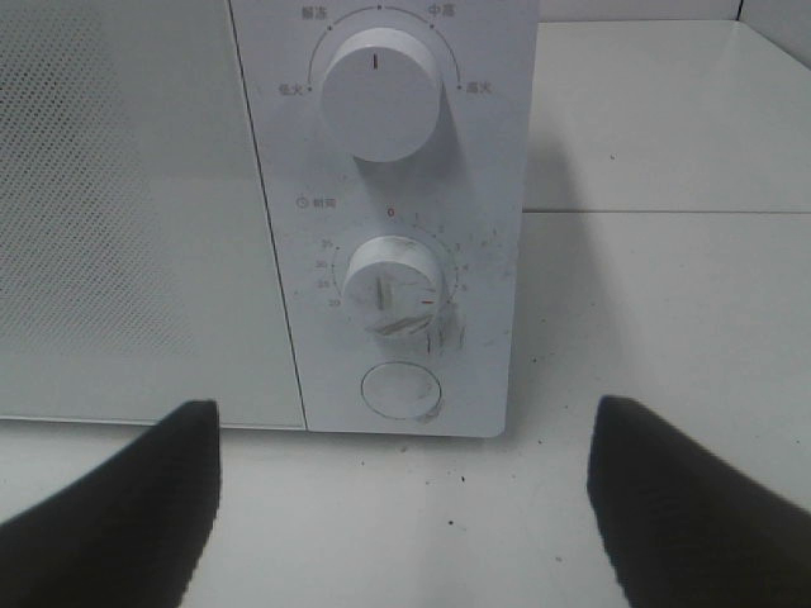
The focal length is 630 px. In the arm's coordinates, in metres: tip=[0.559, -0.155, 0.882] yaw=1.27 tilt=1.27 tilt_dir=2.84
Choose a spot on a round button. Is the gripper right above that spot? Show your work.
Round button: at (402, 389)
Spot straight below the gripper: below the image
Error right in the image ≈ 0.001 m
Error up in the image ≈ 0.117 m
Image right, in the arm's axes = (cos(yaw), sin(yaw)) = (cos(1.27), sin(1.27)) = (0.296, 0.955)
Image up, in the arm's axes = (-sin(yaw), cos(yaw)) = (-0.955, 0.296)
Move = error right · image right + error up · image up = 0.001 · (0.296, 0.955) + 0.117 · (-0.955, 0.296) = (-0.111, 0.036) m
New position = tip + move = (0.559, -0.155) + (-0.111, 0.036) = (0.448, -0.119) m
Length of the move = √((-0.111)² + 0.036²) = 0.117 m
Lined up (within 0.02 m)? 0.117 ≥ 0.02, so no
